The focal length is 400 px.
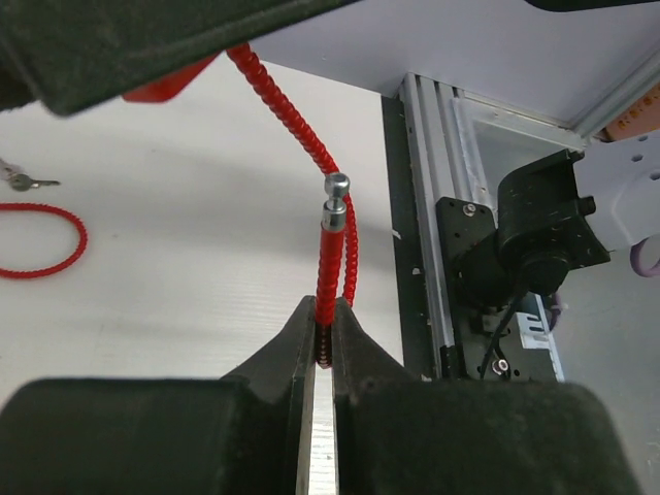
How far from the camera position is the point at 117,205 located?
0.332 m

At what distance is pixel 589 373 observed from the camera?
1.319 ft

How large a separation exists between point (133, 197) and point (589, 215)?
0.349 m

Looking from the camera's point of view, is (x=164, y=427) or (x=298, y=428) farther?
(x=298, y=428)

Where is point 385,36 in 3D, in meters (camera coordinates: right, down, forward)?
(0.068, -0.279, 0.513)

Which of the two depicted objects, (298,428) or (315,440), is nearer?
(298,428)

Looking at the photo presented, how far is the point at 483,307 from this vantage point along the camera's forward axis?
37.7 centimetres

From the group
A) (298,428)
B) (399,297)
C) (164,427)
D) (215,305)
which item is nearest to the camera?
(164,427)

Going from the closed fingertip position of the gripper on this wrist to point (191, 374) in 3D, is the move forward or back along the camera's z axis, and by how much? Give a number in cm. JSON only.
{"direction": "forward", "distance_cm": 13.9}

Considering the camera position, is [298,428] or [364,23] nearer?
[298,428]

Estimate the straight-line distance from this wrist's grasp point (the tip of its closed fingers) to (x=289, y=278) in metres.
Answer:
0.203

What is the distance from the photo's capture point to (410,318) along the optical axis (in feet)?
1.276

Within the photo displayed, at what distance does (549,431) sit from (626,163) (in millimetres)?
294

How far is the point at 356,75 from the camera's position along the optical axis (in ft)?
1.834

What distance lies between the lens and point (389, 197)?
0.452m

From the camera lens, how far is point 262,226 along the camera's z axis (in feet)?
1.202

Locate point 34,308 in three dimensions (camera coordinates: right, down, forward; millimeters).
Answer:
(-208, 39, 277)

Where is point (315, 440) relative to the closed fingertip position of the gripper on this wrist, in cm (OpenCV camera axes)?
(-0.9, 12.0, 14.5)

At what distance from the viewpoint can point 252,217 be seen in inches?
14.45

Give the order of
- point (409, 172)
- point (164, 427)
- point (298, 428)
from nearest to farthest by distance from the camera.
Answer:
1. point (164, 427)
2. point (298, 428)
3. point (409, 172)

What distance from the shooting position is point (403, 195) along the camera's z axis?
1.518 ft

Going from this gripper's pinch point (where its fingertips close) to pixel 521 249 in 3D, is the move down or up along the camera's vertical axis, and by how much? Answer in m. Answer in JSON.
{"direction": "up", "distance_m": 0.022}

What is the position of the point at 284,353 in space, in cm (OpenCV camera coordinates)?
(-1.1, 2.3, 9.2)

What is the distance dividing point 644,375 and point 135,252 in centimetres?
51.8

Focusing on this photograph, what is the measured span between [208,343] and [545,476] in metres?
0.299

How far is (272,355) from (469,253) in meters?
0.328

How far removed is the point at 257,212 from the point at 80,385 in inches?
13.55
